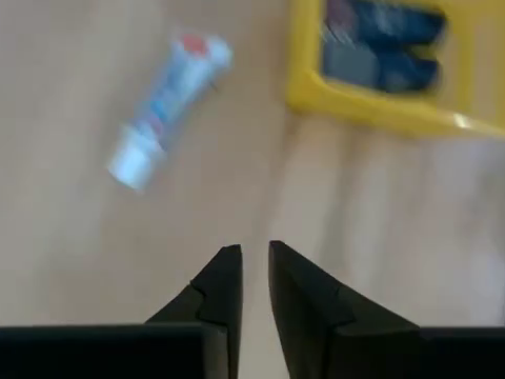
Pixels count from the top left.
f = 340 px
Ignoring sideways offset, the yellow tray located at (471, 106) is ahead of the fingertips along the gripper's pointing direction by 14.9cm.
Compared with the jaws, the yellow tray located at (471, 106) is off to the right.
